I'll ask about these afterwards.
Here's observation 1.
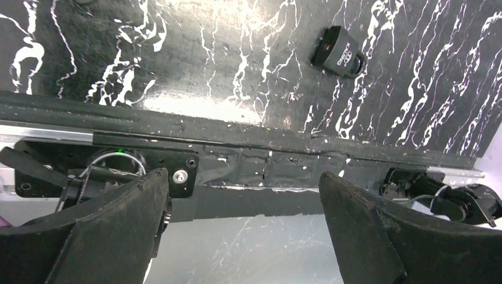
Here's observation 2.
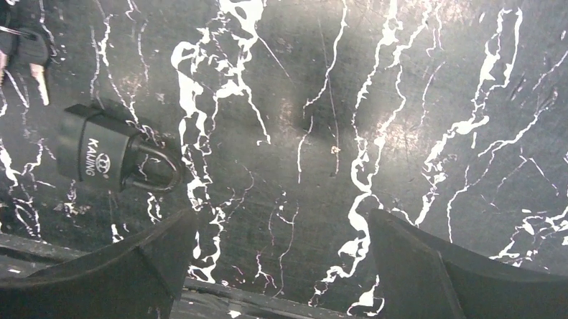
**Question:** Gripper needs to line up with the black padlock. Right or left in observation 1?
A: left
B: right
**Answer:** B

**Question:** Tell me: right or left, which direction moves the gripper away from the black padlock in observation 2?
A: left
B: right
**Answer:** B

